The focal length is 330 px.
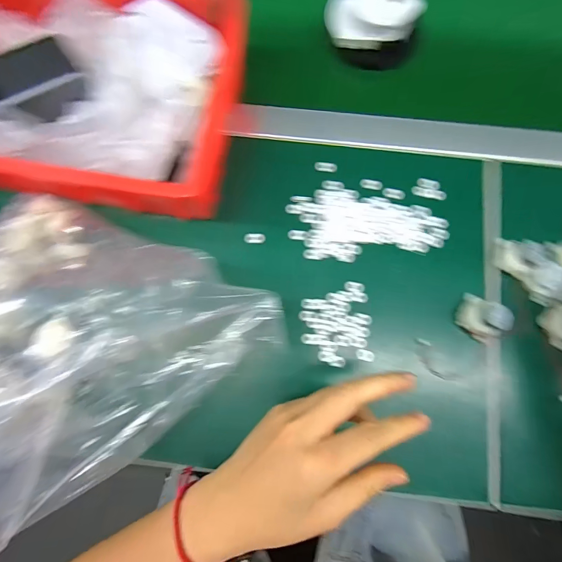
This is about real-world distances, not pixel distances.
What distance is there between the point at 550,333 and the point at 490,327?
73 millimetres

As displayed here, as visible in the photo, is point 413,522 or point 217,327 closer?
point 217,327

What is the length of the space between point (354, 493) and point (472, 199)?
31.9 cm

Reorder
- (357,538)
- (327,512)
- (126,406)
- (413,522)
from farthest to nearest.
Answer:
(413,522)
(357,538)
(126,406)
(327,512)

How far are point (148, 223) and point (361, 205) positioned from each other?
0.735ft

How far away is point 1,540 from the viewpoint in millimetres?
207

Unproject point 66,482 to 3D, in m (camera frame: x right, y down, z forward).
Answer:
(-0.147, 0.138, 0.229)

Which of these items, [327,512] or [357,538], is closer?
[327,512]

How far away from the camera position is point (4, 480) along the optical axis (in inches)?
8.27

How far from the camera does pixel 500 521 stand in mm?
465

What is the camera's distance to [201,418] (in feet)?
1.21

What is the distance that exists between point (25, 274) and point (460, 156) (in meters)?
0.48

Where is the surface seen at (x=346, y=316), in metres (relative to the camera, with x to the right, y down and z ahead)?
(0.066, 0.036, 0.337)

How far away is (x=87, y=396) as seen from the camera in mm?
232

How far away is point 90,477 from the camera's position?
24.2 centimetres

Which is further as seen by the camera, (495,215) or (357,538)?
(495,215)

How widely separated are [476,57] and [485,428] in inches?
23.00

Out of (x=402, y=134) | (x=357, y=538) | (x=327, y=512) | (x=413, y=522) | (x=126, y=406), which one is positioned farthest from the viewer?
(x=402, y=134)

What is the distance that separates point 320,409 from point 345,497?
0.06 metres

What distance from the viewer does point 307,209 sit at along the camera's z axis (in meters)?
0.36

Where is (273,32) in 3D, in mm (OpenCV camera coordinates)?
(-9, -297, 400)

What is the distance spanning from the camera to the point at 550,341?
32.8cm

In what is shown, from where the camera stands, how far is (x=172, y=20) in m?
0.32
